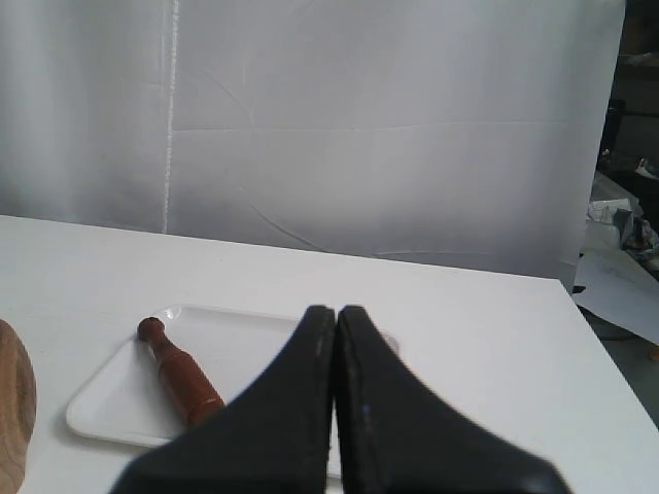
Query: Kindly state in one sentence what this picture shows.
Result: The picture shows a black gripper above a white table on which a white tray holds a slender reddish-brown object.
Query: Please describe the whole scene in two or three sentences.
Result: A white tray holding an elongated reddish-brown object rests on a white table, with part of a brown wooden object at the left edge. A pale sheet hangs behind the table, and some clutter is visible beyond it on the right. Black gripper fingers extend into the view from the bottom.
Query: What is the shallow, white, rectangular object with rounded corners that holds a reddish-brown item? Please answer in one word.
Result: Tray
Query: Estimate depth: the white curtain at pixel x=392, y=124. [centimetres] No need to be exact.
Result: about 76 cm
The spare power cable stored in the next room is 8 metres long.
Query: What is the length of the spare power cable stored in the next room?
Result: 8 metres
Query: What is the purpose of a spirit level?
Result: A spirit level is used to check whether a surface is perfectly horizontal or vertical.
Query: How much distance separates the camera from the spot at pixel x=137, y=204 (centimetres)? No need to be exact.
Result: about 84 cm
